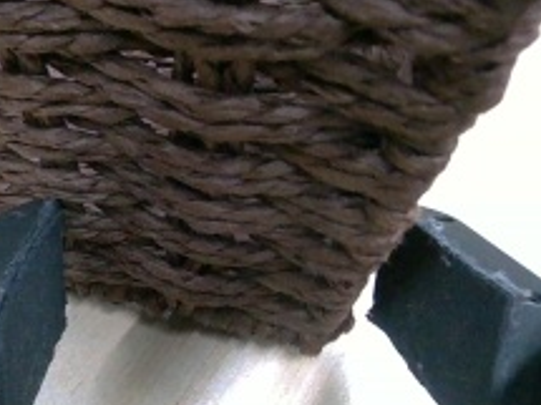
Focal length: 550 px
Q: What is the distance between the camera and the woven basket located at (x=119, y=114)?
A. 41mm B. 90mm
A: B
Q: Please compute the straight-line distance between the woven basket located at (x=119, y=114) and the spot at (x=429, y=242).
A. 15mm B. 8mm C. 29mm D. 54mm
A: D
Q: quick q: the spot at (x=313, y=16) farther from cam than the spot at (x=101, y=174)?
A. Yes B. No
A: B
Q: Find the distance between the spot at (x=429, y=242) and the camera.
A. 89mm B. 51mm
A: A
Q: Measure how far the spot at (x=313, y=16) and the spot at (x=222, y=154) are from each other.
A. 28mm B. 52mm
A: A
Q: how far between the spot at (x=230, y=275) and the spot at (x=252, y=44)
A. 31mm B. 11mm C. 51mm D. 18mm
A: C
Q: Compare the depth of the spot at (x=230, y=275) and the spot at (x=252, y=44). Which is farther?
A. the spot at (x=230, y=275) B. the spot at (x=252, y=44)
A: A
